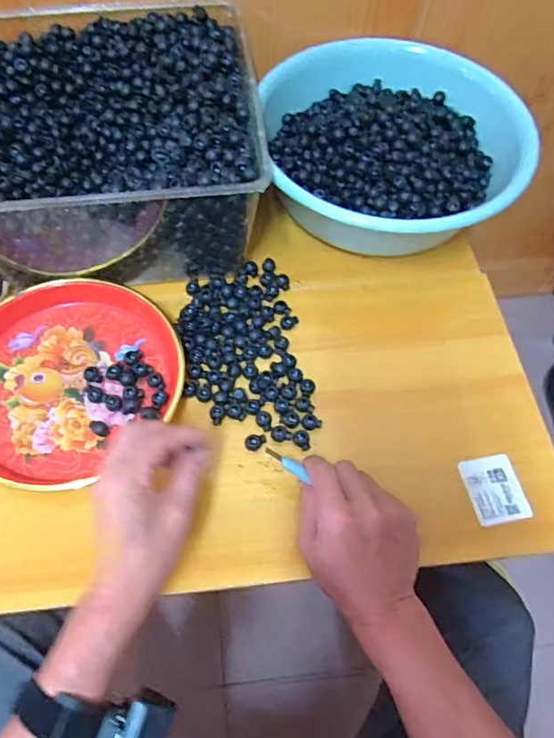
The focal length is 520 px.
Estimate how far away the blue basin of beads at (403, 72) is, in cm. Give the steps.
Edges: (268, 138), (539, 138)
Real span ≈ 30.4 cm
Apparent span = 539 − 268 = 271 px
Distance from the camera = focal length × real span / apparent span = 520 × 30.4 / 271 = 58.3 cm
